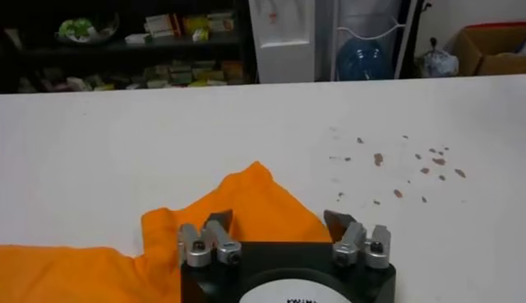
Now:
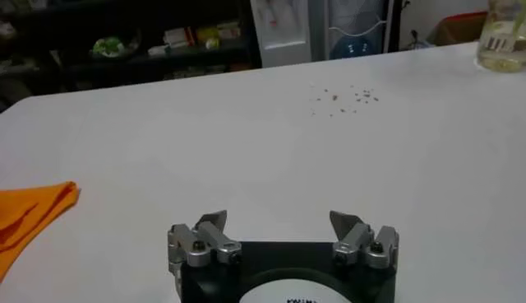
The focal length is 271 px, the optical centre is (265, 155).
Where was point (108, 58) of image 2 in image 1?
[77, 43]
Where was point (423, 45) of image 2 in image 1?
[442, 55]
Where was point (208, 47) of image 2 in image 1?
[195, 39]
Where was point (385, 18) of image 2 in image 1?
[403, 21]
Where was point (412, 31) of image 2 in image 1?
[432, 39]
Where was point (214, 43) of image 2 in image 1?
[203, 35]
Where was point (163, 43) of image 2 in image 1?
[144, 31]
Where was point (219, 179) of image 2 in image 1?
out of view
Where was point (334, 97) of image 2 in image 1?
[378, 159]
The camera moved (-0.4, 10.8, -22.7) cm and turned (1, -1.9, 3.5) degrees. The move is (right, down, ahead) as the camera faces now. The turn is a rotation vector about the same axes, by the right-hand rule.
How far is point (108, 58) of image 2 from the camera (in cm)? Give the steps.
In image 1: (77, 43)
Lens distortion: small
Corrected for the turn = (77, 43) rotated by (-1, 1.9, -3.5) degrees = (85, 62)
Disparity in x = 85 − 108 = -23 px
Pixels from centre = 85 − 265 = -180 px
Depth = (focal length × move right − pixels from centre × move ahead) / disparity = (271 × (-0.4) − (-180) × (-22.7)) / (-23) = (-108.4 − 4086) / (-23) = -4194.4 / (-23) = 182.4 cm
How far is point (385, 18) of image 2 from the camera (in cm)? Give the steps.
In image 1: (403, 21)
Lens distortion: small
Corrected for the turn = (403, 21) rotated by (-1, 1.9, -3.5) degrees = (405, 16)
Disparity in x = 405 − 385 = 20 px
Pixels from centre = 405 − 265 = 140 px
Depth = (focal length × move right − pixels from centre × move ahead) / disparity = (271 × (-0.4) − 140 × (-22.7)) / 20 = (-108.4 − (-3178)) / 20 = 3069.6 / 20 = 153.5 cm
